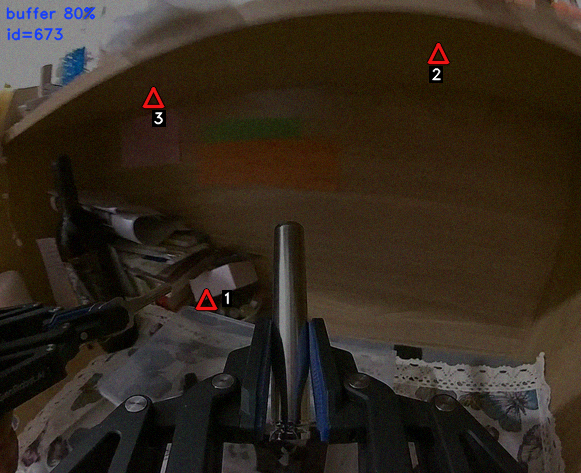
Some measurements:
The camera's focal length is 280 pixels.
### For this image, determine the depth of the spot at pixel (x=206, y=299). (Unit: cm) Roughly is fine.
38cm from the camera.

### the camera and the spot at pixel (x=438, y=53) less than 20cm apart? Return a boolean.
true

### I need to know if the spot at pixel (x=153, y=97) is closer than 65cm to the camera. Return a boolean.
true

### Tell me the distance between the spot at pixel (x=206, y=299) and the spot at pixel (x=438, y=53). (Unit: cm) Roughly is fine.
I get 38cm.

